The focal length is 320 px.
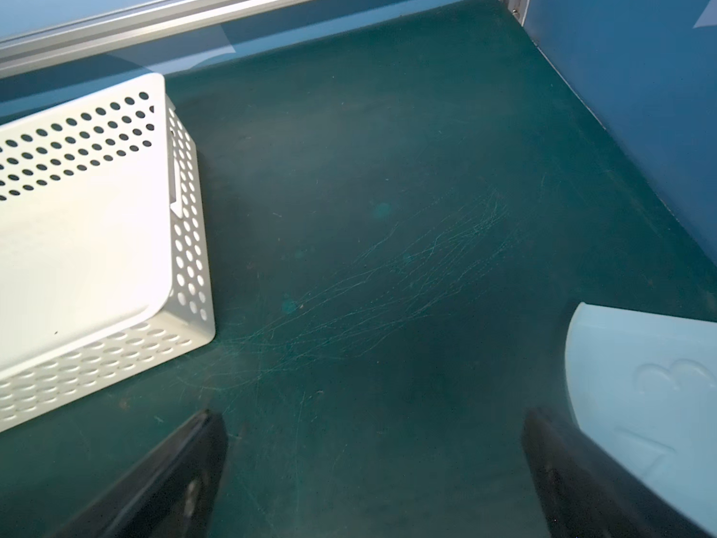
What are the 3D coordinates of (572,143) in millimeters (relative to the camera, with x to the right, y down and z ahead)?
(228, -125, 331)

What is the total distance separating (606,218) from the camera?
287 millimetres

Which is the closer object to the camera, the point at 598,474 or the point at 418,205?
the point at 598,474

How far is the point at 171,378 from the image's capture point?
27.3 centimetres

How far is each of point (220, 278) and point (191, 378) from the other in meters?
0.08

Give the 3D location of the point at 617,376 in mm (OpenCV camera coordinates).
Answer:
(183, 70, 226)

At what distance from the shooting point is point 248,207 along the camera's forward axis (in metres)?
0.34

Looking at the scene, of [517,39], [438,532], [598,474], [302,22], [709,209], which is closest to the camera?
[598,474]

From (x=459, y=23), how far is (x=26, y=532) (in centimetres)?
65.4

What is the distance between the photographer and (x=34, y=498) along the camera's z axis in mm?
248

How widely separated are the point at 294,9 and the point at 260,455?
489 mm

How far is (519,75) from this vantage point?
0.39m

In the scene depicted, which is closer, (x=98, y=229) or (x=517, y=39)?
(x=98, y=229)

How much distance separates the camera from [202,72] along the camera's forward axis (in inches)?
18.23

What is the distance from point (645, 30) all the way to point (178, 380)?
19.32 inches

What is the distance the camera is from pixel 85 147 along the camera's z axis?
0.35 meters

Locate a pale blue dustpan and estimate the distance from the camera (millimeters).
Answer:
[696, 415], 211 millimeters

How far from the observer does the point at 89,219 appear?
1.182 feet
